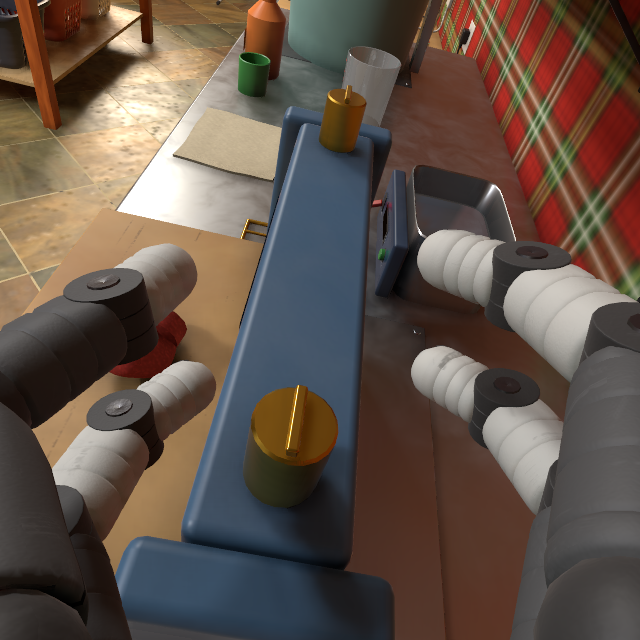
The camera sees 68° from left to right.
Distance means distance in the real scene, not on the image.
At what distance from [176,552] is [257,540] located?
2.6 centimetres

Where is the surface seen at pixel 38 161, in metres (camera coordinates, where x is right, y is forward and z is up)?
(-1.259, 2.124, 0.709)

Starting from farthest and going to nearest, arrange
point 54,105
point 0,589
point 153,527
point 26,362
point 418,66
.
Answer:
point 54,105 → point 418,66 → point 153,527 → point 26,362 → point 0,589

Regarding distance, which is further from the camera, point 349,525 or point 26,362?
point 349,525

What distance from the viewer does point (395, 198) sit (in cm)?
61.8

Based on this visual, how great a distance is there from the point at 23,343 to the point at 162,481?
23.1 centimetres

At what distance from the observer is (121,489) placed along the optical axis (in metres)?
0.108

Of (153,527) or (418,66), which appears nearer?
(153,527)

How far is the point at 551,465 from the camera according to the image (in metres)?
0.099

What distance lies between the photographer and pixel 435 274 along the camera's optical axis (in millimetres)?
119

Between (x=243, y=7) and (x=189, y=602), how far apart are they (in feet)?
16.221

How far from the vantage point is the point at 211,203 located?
0.674 metres

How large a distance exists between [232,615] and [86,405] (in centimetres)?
21.4

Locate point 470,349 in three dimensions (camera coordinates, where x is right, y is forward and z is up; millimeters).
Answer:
(184, 580, -36)

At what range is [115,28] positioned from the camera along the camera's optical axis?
2.840 metres

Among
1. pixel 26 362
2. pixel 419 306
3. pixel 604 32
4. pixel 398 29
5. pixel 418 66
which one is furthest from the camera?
pixel 418 66

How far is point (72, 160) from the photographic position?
2.179m

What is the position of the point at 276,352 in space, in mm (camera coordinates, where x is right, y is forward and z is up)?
(-19, 211, -14)

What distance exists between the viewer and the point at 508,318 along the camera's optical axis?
4.02 inches

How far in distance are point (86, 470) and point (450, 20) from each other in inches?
87.11

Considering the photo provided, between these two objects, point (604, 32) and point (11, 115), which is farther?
point (11, 115)

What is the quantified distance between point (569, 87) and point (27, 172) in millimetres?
2116

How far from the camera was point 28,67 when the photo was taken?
2.312 meters
